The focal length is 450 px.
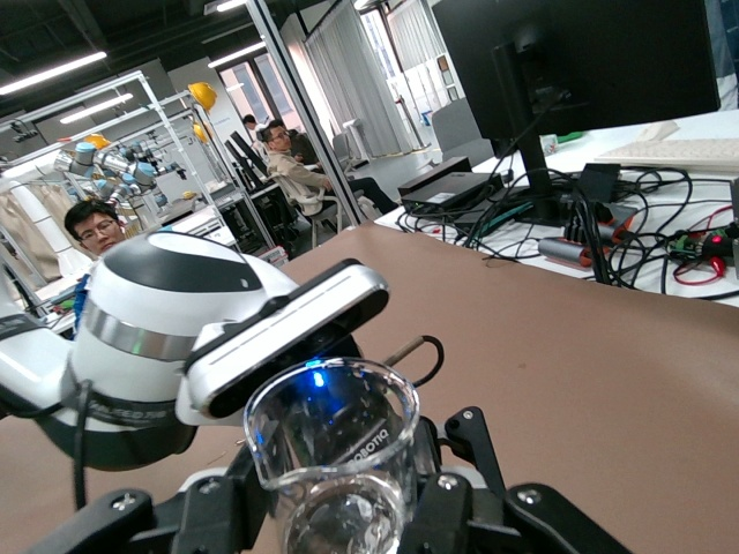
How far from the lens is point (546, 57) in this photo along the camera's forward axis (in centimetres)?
77.4

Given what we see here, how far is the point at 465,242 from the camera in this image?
0.918 metres

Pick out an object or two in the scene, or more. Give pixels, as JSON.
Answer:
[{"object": "beaker", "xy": [336, 456]}]

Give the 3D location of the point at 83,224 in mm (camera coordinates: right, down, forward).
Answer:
(-1153, -217, 1770)

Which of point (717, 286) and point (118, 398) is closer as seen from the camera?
point (118, 398)

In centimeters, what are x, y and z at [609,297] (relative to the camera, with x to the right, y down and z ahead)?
(29.9, 2.3, 56.2)

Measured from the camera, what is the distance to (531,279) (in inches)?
26.80

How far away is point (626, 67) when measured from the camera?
2.209 feet

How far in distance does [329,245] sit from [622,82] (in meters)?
0.846

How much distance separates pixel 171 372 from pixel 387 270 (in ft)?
2.250

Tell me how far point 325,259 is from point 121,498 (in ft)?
3.696

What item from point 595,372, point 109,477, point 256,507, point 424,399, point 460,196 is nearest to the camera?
point 256,507

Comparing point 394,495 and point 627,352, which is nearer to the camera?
point 394,495

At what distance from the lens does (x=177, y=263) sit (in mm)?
311

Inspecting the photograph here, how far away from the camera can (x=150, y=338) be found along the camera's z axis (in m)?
0.292

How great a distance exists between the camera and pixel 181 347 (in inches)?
11.74

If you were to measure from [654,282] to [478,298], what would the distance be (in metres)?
0.236

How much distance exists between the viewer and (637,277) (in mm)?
579
